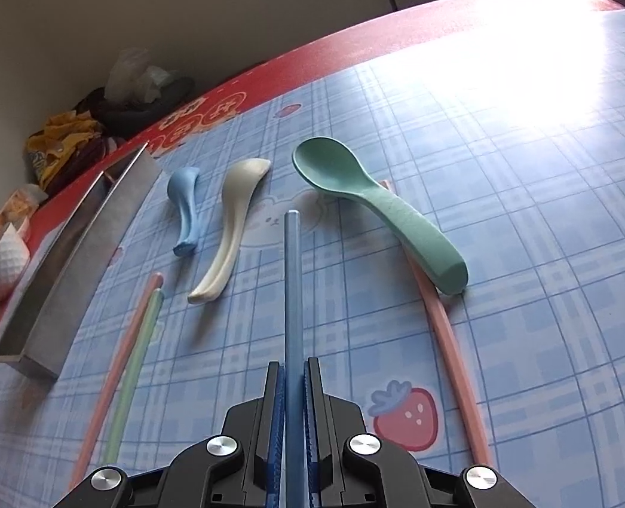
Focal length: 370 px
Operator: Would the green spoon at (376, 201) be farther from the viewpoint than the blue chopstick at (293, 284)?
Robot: Yes.
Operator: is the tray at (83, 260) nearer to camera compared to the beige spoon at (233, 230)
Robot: No.
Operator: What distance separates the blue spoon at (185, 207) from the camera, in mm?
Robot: 292 mm.
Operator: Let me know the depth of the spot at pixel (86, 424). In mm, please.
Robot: 187 mm.
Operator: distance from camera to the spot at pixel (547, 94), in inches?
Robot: 8.1 in.
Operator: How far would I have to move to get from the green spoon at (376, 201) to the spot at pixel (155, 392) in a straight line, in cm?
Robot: 15.5 cm.
